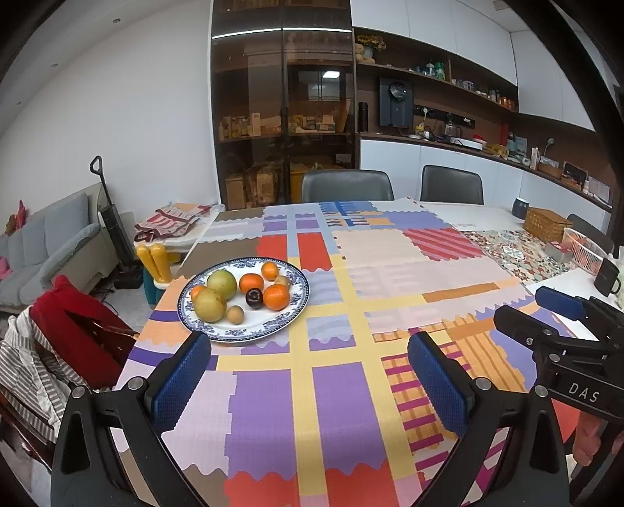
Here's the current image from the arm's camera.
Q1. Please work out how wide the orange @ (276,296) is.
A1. 0.038 m

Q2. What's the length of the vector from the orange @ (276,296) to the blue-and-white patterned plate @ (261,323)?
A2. 0.043 m

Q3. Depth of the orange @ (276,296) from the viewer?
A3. 0.335 m

